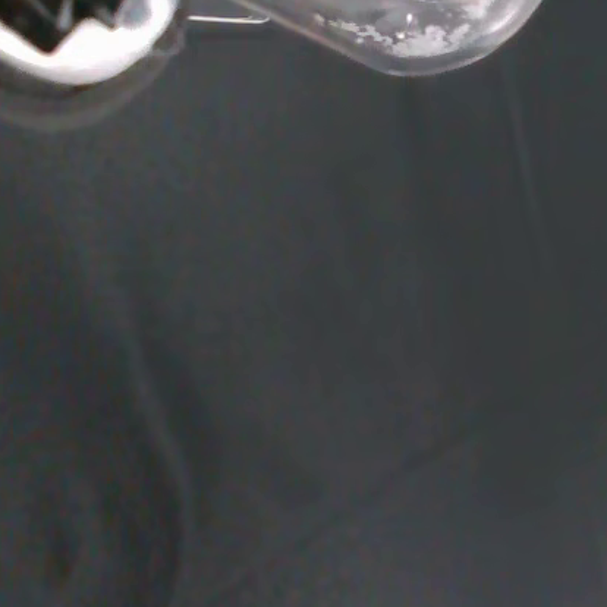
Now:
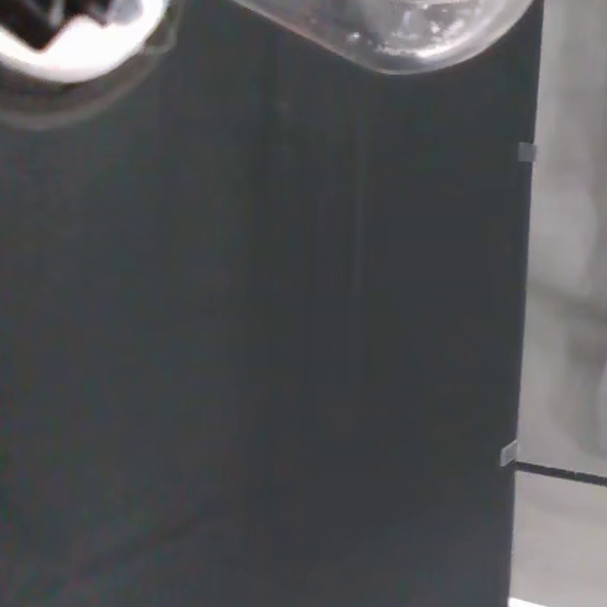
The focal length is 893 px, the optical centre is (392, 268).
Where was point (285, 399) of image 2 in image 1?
[485, 321]
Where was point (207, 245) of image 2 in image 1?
[375, 188]
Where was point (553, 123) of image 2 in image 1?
out of view
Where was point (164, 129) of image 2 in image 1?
[309, 86]
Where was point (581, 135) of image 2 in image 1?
out of view
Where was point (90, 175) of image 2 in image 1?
[252, 145]
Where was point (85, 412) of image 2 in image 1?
[304, 366]
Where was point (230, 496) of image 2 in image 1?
[455, 422]
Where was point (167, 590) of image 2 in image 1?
[418, 517]
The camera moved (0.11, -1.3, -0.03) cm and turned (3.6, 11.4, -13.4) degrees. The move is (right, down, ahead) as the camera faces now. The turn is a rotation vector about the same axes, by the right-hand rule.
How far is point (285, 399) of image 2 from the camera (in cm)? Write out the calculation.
Match in image 1: (485, 321)
Lens distortion: small
Corrected for the turn = (485, 321) rotated by (-3.6, -11.4, 13.4) degrees = (287, 377)
Parallax in y = 377 − 399 = -22 px
Pixels from centre = 377 − 268 = 109 px
Depth = (focal length × move down − pixels from centre × move ahead) / parallax = (893 × (-1.3) − 109 × (-0.03)) / (-22) = (-1160.9 − (-3.27)) / (-22) = -1157.63 / (-22) = 52.6 cm
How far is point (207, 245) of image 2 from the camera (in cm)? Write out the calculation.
Match in image 1: (375, 188)
Lens distortion: small
Corrected for the turn = (375, 188) rotated by (-3.6, -11.4, 13.4) degrees = (209, 220)
Parallax in y = 220 − 245 = -25 px
Pixels from centre = 220 − 268 = -48 px
Depth = (focal length × move down − pixels from centre × move ahead) / parallax = (893 × (-1.3) − (-48) × (-0.03)) / (-25) = (-1160.9 − 1.44) / (-25) = -1162.34 / (-25) = 46.5 cm
